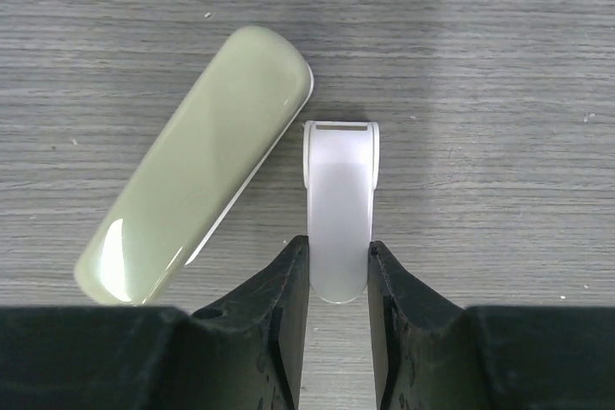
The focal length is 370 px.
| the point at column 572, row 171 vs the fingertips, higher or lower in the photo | Higher. |
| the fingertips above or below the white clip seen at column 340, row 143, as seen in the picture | Below. |
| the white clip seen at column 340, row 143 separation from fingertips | 0.044 metres. |
